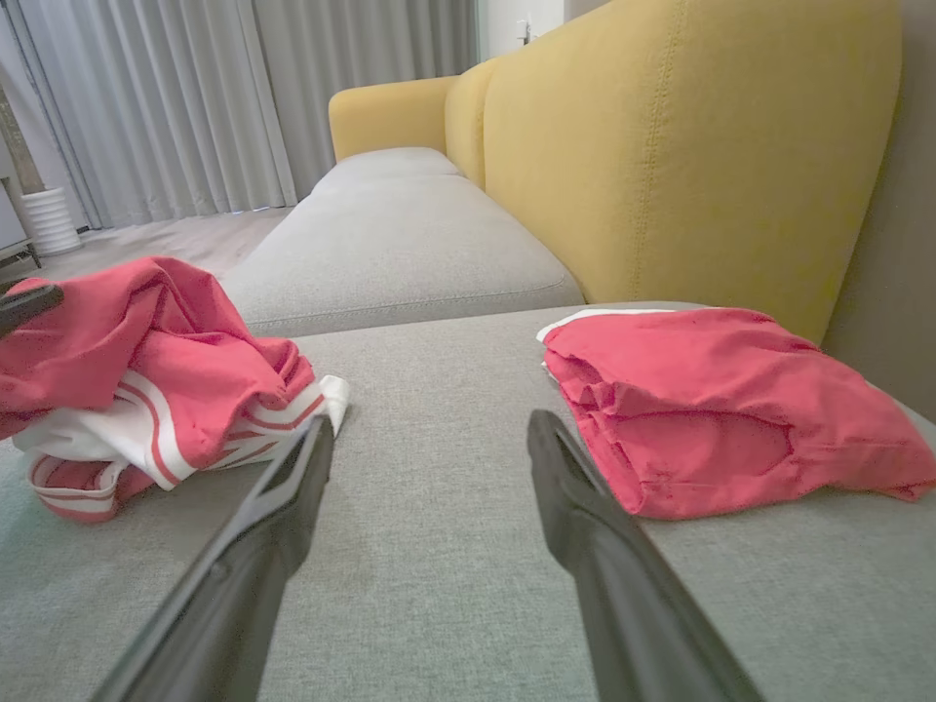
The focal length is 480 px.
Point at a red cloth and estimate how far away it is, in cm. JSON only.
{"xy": [728, 420], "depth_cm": 24.6}
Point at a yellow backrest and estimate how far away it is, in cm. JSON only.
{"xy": [689, 113], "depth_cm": 50.5}
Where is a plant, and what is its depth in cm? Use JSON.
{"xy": [30, 169], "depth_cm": 280.4}
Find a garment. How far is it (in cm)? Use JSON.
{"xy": [135, 388], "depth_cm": 25.9}
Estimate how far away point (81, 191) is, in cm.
346.8
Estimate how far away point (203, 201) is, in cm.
354.8
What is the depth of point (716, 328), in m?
0.311
